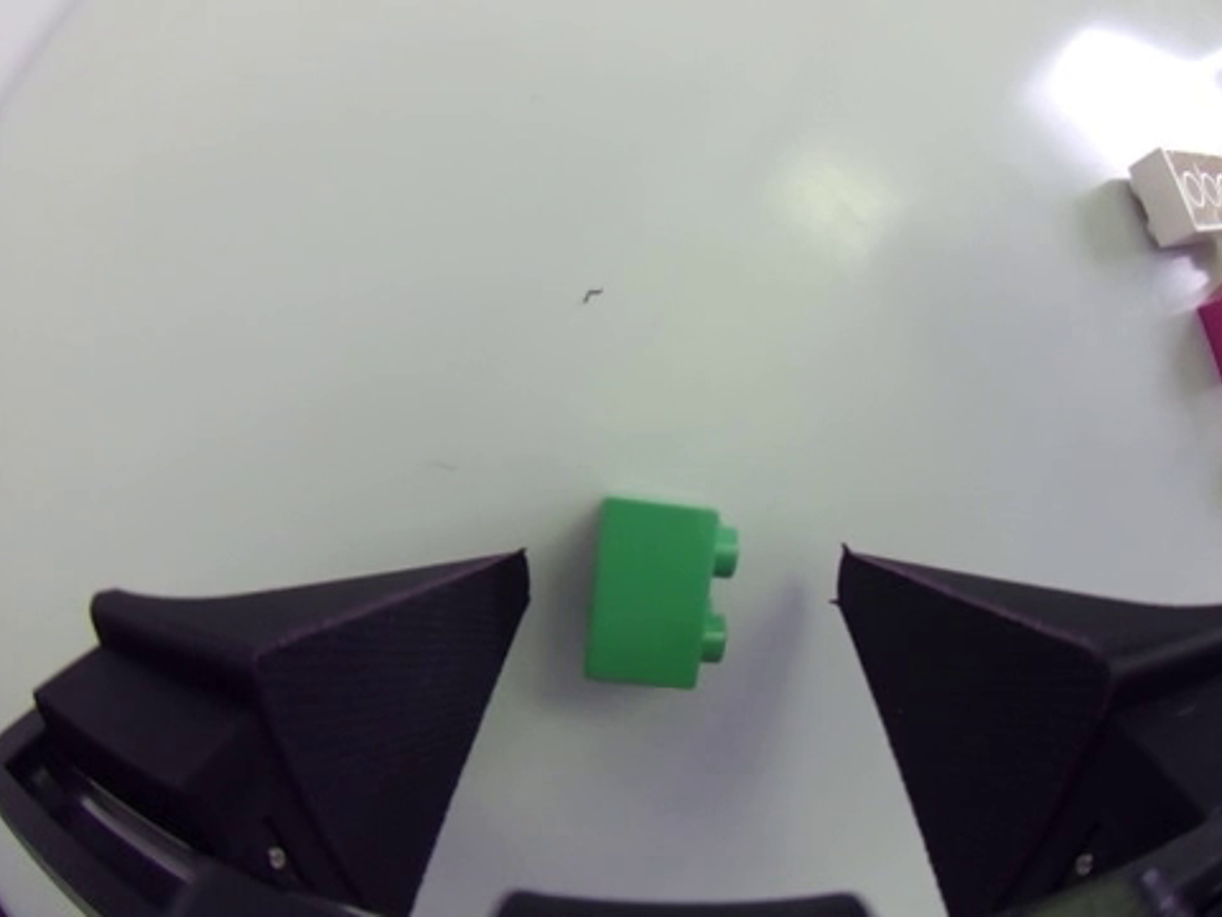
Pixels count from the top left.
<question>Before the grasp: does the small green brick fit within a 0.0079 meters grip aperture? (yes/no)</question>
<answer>no</answer>
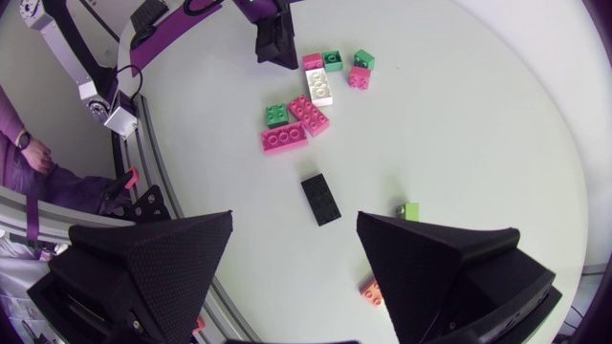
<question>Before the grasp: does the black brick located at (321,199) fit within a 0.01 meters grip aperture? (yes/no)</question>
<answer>no</answer>
